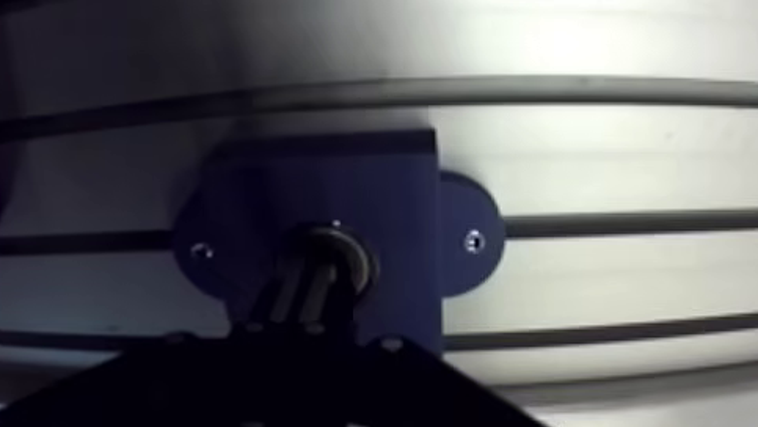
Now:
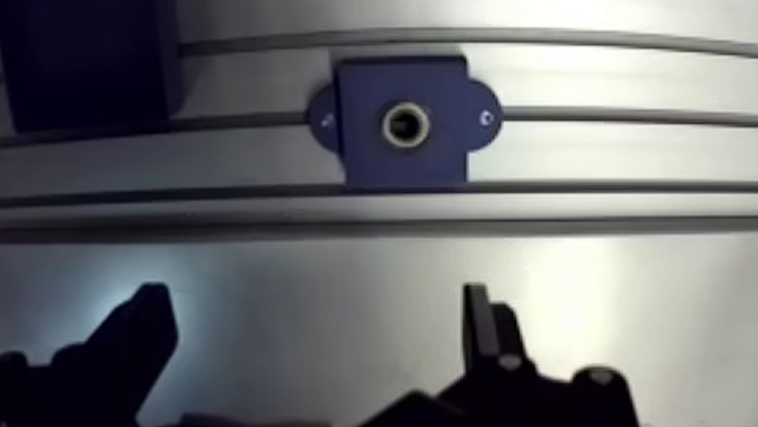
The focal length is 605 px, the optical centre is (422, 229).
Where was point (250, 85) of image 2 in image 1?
[88, 187]
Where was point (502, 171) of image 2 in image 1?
[502, 319]
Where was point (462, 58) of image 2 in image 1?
[429, 137]
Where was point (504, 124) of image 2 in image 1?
[508, 246]
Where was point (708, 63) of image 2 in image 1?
out of view
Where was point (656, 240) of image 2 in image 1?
[737, 401]
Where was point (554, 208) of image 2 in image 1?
[587, 365]
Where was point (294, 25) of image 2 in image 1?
[140, 87]
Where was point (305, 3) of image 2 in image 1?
[154, 47]
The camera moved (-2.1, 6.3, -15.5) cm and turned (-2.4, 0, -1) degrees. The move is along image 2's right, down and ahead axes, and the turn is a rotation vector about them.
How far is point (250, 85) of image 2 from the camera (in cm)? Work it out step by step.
Match in image 1: (88, 187)
Lens distortion: too large to triangulate
Depth by eye ≈ 36.1 cm
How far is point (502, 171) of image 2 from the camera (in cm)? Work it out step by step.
Match in image 1: (502, 319)
Lens distortion: small
With the camera's turn undone = (502, 319) rotated by (2.4, 0, 1) degrees = (500, 295)
Shift in y = 295 − 171 = 124 px
Pixels from centre = 295 − 229 = 66 px
Depth = (focal length × move down − pixels from centre × move ahead) ÷ shift = (605 × 6.3 − 66 × (-15.5)) ÷ 124 = (3811.5 − (-1023)) ÷ 124 = 4834.5 ÷ 124 = 39.0 cm
